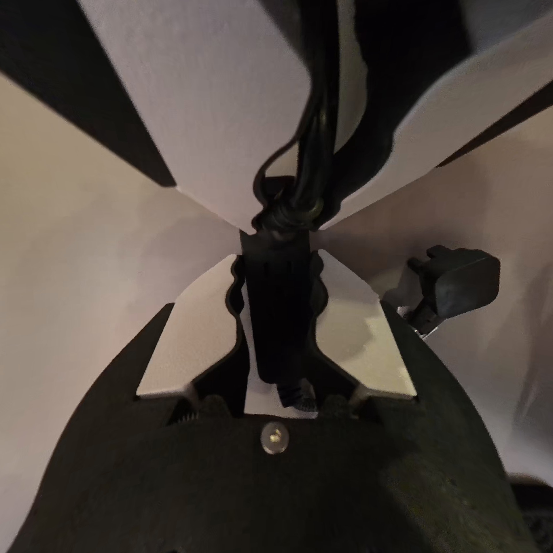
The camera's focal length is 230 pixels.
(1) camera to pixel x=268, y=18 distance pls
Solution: Looks like 2.5 cm.
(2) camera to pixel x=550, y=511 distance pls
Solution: Looks like 19.2 cm.
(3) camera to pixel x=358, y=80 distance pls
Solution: Looks like 7.6 cm.
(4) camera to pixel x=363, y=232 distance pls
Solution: Looks like 15.7 cm.
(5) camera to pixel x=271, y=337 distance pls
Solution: Looks like 13.5 cm.
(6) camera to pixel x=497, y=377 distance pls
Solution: Looks like 18.6 cm.
